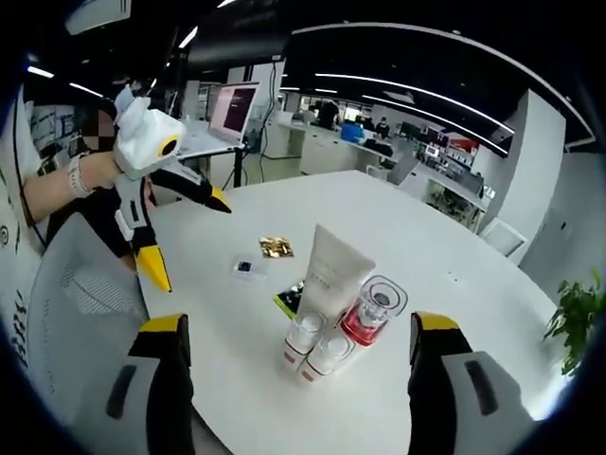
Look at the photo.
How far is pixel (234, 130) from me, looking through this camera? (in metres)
0.648
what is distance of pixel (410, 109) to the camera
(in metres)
4.029
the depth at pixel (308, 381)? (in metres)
0.179
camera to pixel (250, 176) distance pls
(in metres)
2.685
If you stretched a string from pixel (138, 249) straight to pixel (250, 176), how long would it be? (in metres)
2.699
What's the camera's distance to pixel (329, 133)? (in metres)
3.062
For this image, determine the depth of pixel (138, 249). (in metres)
0.145
